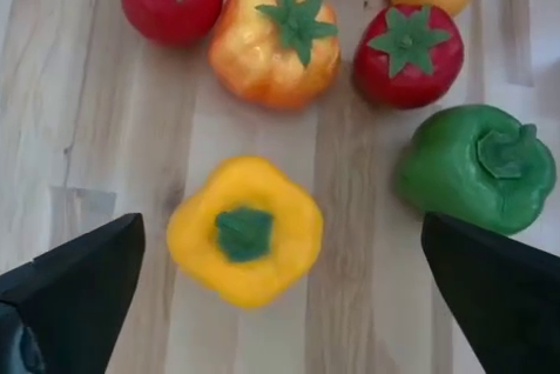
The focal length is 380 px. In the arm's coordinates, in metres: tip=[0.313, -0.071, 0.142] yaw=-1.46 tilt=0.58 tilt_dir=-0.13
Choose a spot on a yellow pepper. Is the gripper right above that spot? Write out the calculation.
Yellow pepper: pixel (244, 231)
Spot straight below the gripper: (248, 238)
Gap right in the picture ≈ -0.002 m
Gap up in the picture ≈ 0.003 m
Picture right, in the arm's axes = (cos(yaw), sin(yaw)) = (cos(-1.46), sin(-1.46)) = (0.111, -0.994)
Picture up, in the arm's axes = (-sin(yaw), cos(yaw)) = (0.994, 0.111)
Move = gap right × picture right + gap up × picture up = -0.002 × (0.111, -0.994) + 0.003 × (0.994, 0.111) = (0.003, 0.002) m
New position = tip + move = (0.313, -0.071) + (0.003, 0.002) = (0.316, -0.069) m
Length of the move = √(0.003² + 0.002²) = 0.004 m
Lined up (within 0.02 m)? 0.004 < 0.02, so yes
